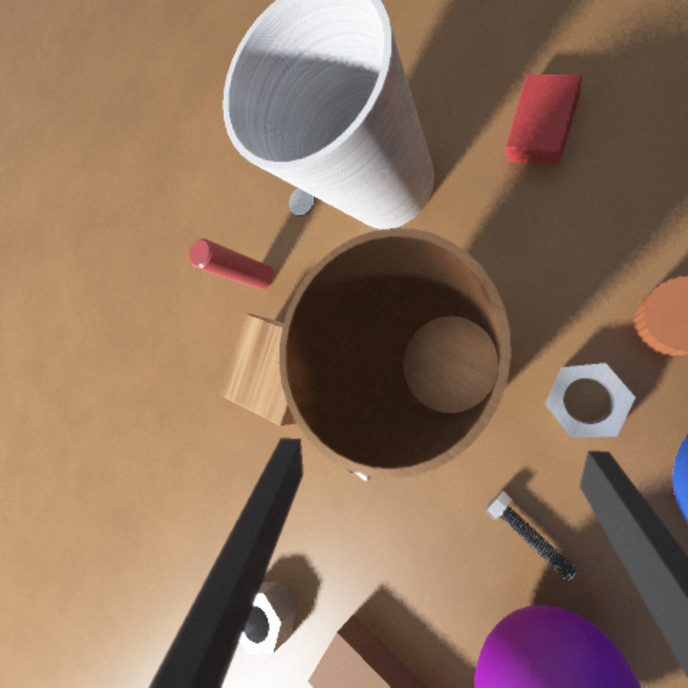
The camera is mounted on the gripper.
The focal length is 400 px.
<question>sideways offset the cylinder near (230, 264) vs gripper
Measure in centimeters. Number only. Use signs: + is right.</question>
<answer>-11.6</answer>
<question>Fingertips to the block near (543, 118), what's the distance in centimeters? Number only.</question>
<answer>18.6</answer>
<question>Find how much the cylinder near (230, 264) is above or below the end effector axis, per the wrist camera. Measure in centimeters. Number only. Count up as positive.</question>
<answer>2.5</answer>
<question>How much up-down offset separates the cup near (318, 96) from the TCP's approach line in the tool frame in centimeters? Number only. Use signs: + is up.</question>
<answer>11.2</answer>
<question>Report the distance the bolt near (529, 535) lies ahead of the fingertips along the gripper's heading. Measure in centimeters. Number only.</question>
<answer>5.9</answer>
